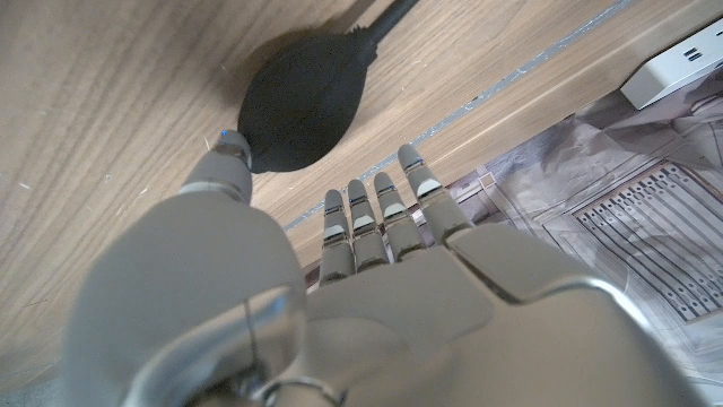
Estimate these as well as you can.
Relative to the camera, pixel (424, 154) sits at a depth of 33.7 centimetres.
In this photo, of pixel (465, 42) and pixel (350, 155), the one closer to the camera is pixel (465, 42).
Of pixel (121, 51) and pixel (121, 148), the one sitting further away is pixel (121, 148).
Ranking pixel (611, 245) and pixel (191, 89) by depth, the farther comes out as pixel (611, 245).
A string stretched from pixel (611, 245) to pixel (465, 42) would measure 42.7 centimetres.
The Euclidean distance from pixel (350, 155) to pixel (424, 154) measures 12.4 centimetres.
